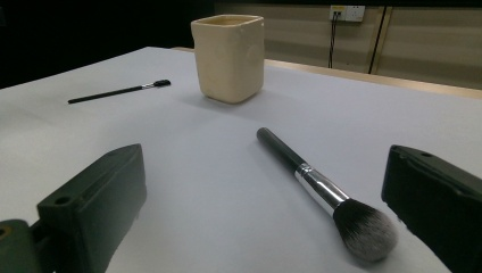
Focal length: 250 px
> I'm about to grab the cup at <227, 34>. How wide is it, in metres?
The true width of the cup at <227, 34> is 0.095m.
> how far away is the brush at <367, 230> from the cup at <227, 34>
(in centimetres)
Measured in 3D, the distance from the cup at <227, 34> to the brush at <367, 230> is 25.4cm.
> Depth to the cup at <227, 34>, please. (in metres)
The distance from the camera to the cup at <227, 34> is 0.302m.
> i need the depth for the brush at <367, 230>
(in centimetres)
The brush at <367, 230> has a depth from the camera of 15.4cm.
